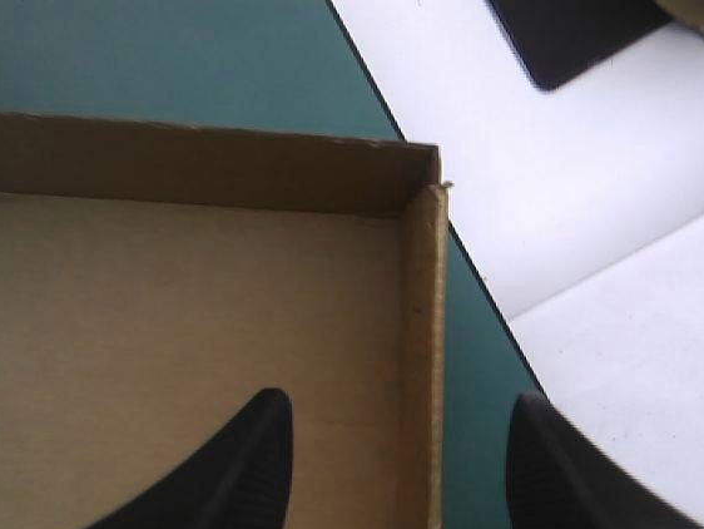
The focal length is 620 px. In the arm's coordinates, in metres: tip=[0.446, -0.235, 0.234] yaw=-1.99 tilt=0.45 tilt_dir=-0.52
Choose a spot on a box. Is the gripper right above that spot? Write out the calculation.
Box: pixel (184, 270)
Going straight down, the gripper lands at: (378, 375)
Gap right in the image ≈ -0.083 m
Gap up in the image ≈ 0.044 m
Image right, in the arm's axes = (cos(yaw), sin(yaw)) = (cos(-1.99), sin(-1.99)) = (-0.407, -0.913)
Image up, in the arm's axes = (-sin(yaw), cos(yaw)) = (0.913, -0.407)
Move = gap right · image right + gap up · image up = -0.083 · (-0.407, -0.913) + 0.044 · (0.913, -0.407) = (0.074, 0.058) m
Target = tip + move = (0.446, -0.235) + (0.074, 0.058) = (0.520, -0.177) m
Distance to move = √(0.074² + 0.058²) = 0.094 m
Lined up (within 0.02 m)? 0.094 ≥ 0.02, so no
